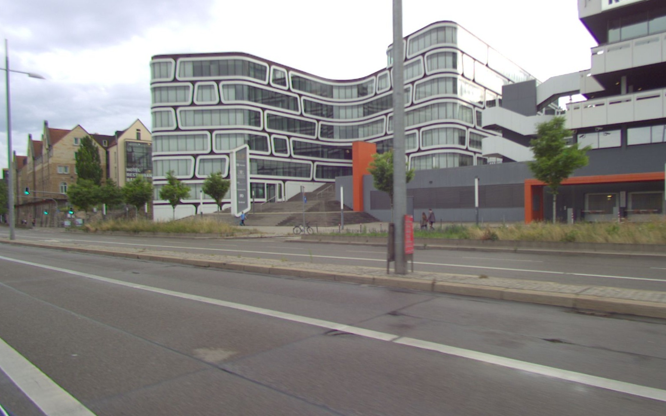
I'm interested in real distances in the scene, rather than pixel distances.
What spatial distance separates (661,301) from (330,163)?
7182 cm

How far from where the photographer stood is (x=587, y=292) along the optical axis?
6.63 metres

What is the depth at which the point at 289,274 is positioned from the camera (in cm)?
1088

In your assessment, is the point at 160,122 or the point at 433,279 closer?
the point at 433,279

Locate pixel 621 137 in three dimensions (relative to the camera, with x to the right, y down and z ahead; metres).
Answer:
(23.26, -5.54, 33.56)

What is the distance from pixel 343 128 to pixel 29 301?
235 feet

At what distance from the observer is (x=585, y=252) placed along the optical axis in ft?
53.4

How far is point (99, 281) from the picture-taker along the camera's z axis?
34.8 ft

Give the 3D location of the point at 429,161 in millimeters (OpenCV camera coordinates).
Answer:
(14259, -6663, 62698)

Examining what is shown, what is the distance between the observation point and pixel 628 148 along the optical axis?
33263 millimetres

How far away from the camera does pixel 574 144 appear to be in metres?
18.9

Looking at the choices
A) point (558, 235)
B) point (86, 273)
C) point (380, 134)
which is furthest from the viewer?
point (380, 134)

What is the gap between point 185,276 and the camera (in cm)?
1122

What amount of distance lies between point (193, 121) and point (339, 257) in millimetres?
55203

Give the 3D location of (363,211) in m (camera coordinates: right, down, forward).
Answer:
(3.72, 0.36, 51.68)

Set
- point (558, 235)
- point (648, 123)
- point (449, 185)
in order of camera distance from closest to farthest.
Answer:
point (558, 235) < point (648, 123) < point (449, 185)

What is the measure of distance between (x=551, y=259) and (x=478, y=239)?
545cm

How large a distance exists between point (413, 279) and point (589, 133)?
34.3 metres

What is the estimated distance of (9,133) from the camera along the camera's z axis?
3329cm

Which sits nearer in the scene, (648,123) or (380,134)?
(648,123)

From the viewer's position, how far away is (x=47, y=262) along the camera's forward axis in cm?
1560

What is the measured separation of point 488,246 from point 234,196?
128ft

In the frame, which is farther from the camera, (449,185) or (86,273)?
(449,185)
